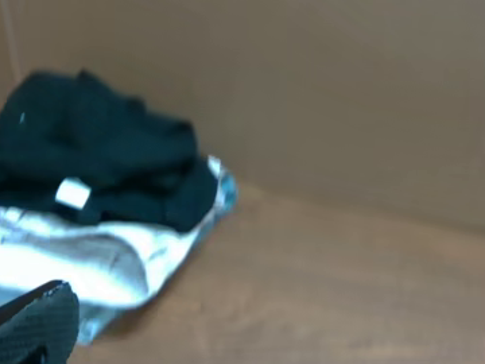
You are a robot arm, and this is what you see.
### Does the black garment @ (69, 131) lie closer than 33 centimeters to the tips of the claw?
No

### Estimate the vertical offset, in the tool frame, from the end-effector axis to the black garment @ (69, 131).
Down by 10.5 centimeters

